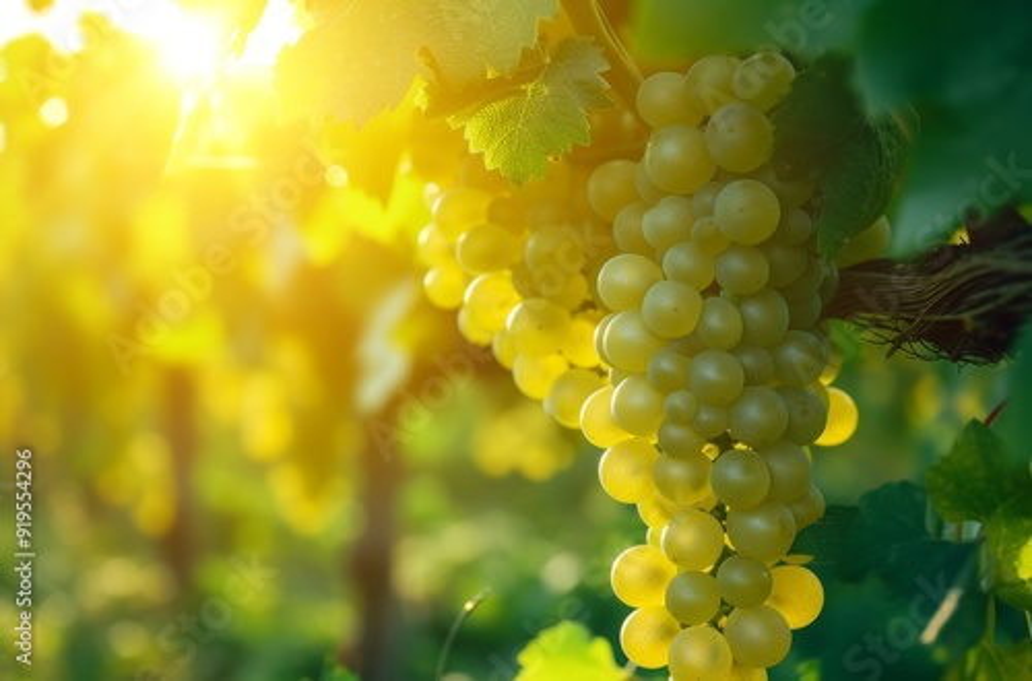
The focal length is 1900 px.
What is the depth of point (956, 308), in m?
0.399
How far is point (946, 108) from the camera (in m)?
0.339
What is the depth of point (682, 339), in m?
0.439
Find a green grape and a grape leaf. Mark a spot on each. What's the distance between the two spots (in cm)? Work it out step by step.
Green grape: at (678, 159), depth ~ 43.5 cm
Grape leaf: at (537, 112), depth ~ 45.3 cm
Offset across the image ~ 3.5 cm
Depth offset = 45.3 - 43.5 = 1.8 cm
Distance = sqrt(offset across the image**2 + depth offset**2) = sqrt(3.5**2 + 1.8**2) = 3.9 cm
